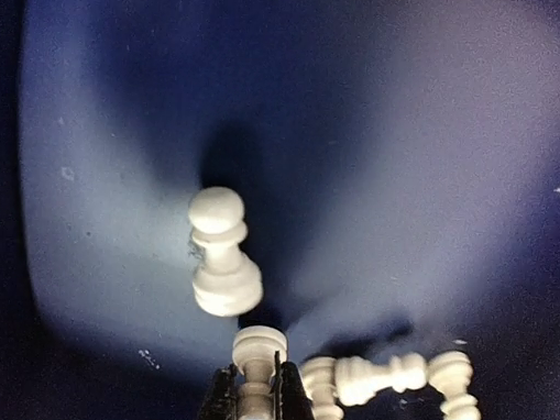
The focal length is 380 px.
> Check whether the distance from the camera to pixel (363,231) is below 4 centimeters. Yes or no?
No.
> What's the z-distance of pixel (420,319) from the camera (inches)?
4.2 inches.
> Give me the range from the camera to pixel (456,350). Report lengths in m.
0.118 meters.
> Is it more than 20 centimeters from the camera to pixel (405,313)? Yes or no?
No.
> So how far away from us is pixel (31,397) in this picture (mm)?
102 millimeters.
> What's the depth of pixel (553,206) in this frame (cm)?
8.5 centimeters.
